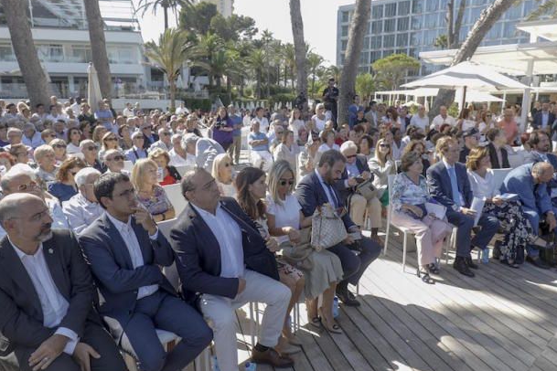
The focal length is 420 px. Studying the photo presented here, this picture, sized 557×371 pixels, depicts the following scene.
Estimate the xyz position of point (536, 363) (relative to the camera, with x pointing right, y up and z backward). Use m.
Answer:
(1.90, -1.31, -3.07)

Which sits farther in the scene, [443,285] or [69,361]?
[443,285]

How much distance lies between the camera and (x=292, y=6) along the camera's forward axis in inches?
513

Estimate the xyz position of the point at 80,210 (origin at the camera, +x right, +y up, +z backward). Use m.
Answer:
(-1.63, -0.21, -3.44)

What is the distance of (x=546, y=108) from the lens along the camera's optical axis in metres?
11.5

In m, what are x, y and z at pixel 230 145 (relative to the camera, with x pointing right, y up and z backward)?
(-1.17, 0.96, -10.12)

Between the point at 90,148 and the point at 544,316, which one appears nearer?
the point at 544,316

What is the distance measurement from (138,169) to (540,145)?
4.67m

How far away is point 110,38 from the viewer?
34.4 metres

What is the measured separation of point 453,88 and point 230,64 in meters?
28.4

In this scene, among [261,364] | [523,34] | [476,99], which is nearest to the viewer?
[261,364]

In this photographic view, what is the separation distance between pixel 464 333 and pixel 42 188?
3982mm

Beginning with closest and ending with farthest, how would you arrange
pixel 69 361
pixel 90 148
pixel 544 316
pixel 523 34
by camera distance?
1. pixel 69 361
2. pixel 544 316
3. pixel 90 148
4. pixel 523 34

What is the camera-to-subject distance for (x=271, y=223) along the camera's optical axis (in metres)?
3.45

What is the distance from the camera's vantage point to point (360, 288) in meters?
4.32

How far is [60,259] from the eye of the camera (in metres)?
2.39

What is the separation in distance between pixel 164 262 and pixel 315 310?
1.47 meters

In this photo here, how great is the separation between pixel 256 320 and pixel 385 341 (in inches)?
41.9

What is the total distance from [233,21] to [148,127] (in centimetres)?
4614

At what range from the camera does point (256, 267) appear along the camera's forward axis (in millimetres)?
3106

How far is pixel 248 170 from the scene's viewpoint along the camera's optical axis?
3.30m

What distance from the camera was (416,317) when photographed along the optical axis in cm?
374

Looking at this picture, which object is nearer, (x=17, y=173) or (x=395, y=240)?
(x=17, y=173)
